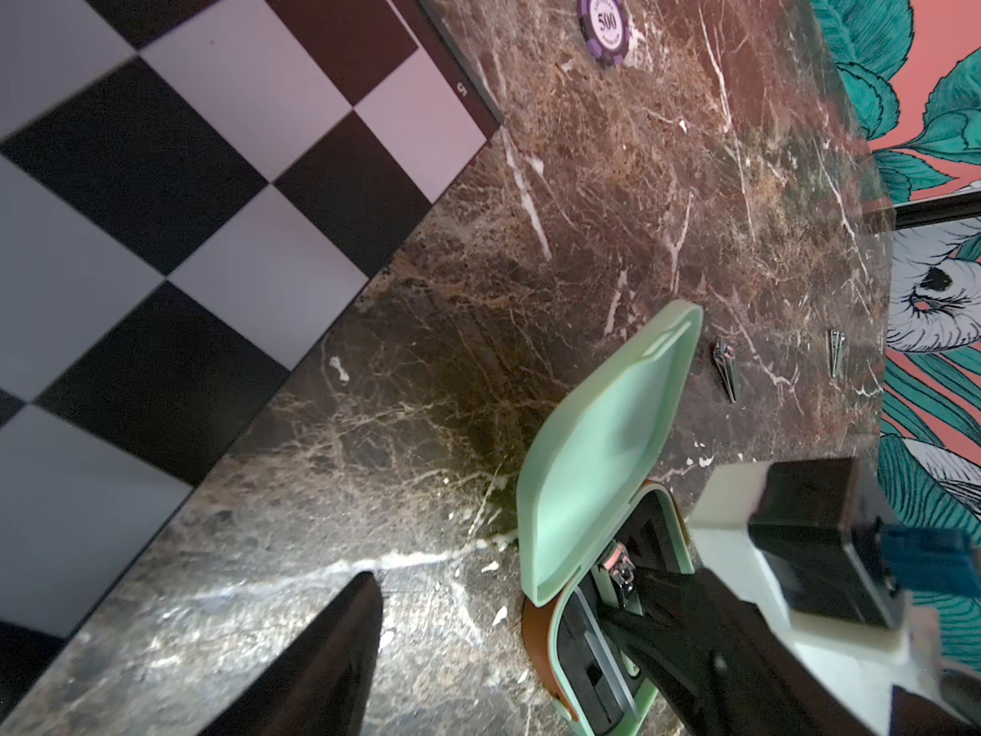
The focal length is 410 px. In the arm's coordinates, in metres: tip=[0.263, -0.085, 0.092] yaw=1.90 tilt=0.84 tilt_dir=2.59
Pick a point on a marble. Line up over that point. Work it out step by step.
Marble: at (678, 175)
Spot straight below the gripper: (395, 507)
Offset right in the image ~ 0.189 m
Offset up in the image ~ 0.168 m
Image right, in the arm's axes = (cos(yaw), sin(yaw)) = (cos(1.90), sin(1.90)) = (-0.323, 0.946)
Image up, in the arm's axes = (-sin(yaw), cos(yaw)) = (-0.946, -0.323)
Move = offset right * image right + offset up * image up = 0.189 * (-0.323, 0.946) + 0.168 * (-0.946, -0.323) = (-0.220, 0.125) m
New position = tip + move = (0.263, -0.085) + (-0.220, 0.125) = (0.043, 0.040) m
Distance to move = sqrt((-0.220)**2 + 0.125**2) = 0.253 m
Lined up before moving (within 0.02 m)? 0.253 >= 0.02, so no
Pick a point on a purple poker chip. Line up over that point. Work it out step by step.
Purple poker chip: at (604, 26)
Spot straight below the gripper: (395, 507)
Offset right in the image ~ 0.110 m
Offset up in the image ~ 0.220 m
Image right, in the arm's axes = (cos(yaw), sin(yaw)) = (cos(1.90), sin(1.90)) = (-0.323, 0.946)
Image up, in the arm's axes = (-sin(yaw), cos(yaw)) = (-0.946, -0.323)
Move = offset right * image right + offset up * image up = 0.110 * (-0.323, 0.946) + 0.220 * (-0.946, -0.323) = (-0.244, 0.033) m
New position = tip + move = (0.263, -0.085) + (-0.244, 0.033) = (0.019, -0.052) m
Distance to move = sqrt((-0.244)**2 + 0.033**2) = 0.246 m
Lined up before moving (within 0.02 m)? 0.246 >= 0.02, so no
